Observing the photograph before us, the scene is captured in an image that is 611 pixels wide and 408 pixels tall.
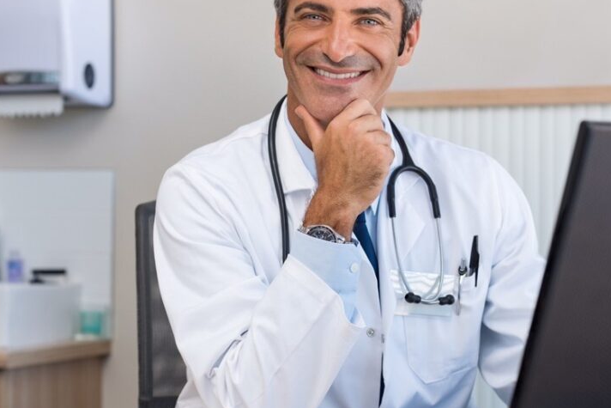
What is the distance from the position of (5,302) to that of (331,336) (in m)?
1.67

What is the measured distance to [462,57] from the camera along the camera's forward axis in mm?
2850

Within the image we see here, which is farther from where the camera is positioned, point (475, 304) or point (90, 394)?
point (90, 394)

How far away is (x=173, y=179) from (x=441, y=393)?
515mm

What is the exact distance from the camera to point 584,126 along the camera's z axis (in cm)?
85

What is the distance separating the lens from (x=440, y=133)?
2753 millimetres

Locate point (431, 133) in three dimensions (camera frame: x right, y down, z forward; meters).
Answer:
(0.32, -0.18, 2.76)

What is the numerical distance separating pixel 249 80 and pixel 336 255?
1.71 m

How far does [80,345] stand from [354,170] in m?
1.76

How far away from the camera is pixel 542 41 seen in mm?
2789

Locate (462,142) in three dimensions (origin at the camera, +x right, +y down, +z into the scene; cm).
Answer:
(39, -15, 274)

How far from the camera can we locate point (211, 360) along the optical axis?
4.65 ft

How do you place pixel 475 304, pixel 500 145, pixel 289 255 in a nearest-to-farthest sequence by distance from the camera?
pixel 289 255 → pixel 475 304 → pixel 500 145

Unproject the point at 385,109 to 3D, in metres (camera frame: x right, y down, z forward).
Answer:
(0.20, -0.24, 2.78)

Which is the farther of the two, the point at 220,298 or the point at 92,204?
the point at 92,204

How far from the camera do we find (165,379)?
1.92 metres

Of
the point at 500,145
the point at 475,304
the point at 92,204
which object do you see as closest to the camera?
the point at 475,304

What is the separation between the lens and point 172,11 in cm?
313

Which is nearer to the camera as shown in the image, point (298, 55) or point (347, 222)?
point (347, 222)

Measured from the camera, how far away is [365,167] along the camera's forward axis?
149cm

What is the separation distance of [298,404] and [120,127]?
1965mm

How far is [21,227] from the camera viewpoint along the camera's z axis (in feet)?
10.7

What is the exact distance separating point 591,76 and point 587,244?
197 centimetres
